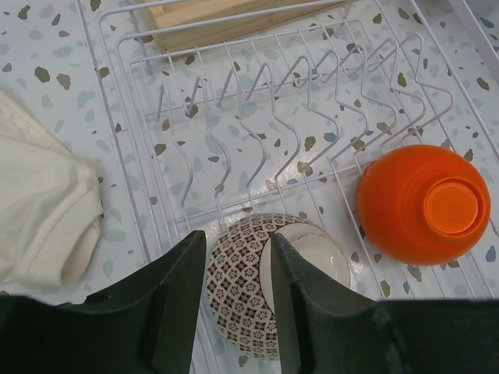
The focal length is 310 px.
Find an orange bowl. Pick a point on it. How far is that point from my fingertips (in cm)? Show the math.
Where the fingertips would meet: pixel (237, 239), depth ≈ 14.8 cm
Orange bowl: pixel (421, 204), depth ≈ 23.5 cm
Forward = object depth - fingertip depth = 23.5 - 14.8 = 8.7 cm
Right of the fingertips ≈ 13.8 cm
Down from the fingertips ≈ -1.3 cm
Distance = sqrt(forward^2 + right^2 + down^2) = sqrt(8.7^2 + 13.8^2 + (-1.3)^2) = 16.4 cm
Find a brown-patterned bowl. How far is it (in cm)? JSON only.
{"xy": [238, 288], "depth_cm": 19.9}
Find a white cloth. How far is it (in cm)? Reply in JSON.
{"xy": [39, 210], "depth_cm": 24.5}
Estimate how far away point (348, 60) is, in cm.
37.0
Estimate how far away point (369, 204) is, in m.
0.271
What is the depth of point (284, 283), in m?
0.091
